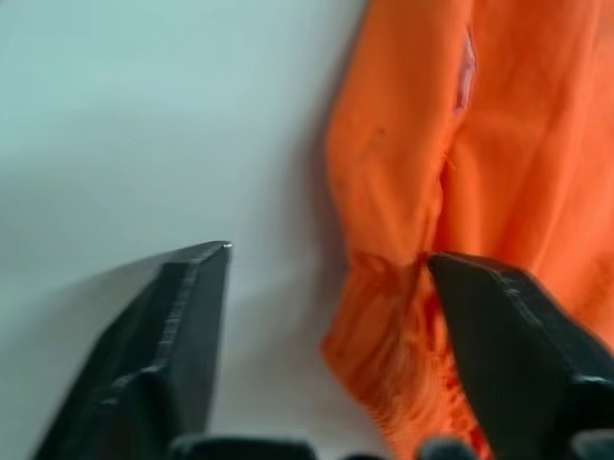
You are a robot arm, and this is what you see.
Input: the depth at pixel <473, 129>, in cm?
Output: 11.3 centimetres.
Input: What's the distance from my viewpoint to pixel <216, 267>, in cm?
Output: 8.5 centimetres.
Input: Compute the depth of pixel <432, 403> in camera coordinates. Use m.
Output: 0.106 metres.
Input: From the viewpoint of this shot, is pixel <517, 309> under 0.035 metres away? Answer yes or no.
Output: No.
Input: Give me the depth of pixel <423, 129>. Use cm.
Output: 9.9 centimetres.
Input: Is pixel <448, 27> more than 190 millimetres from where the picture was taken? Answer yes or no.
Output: No.
